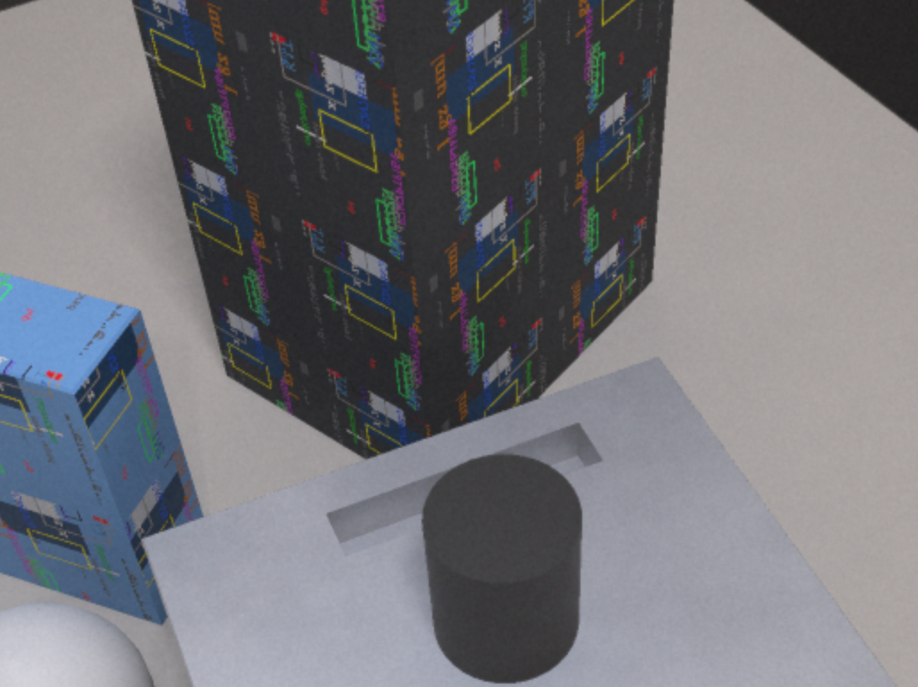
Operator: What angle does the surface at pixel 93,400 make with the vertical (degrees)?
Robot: 0°.
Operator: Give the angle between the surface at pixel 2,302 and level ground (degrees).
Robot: 0°.
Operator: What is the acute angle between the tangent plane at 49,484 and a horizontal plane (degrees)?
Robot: 90°.
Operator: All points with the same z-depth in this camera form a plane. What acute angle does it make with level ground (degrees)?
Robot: 44°.
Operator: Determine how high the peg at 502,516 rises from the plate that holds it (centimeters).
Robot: 4.0 cm.
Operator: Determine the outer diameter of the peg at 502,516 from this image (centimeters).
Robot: 3.4 cm.
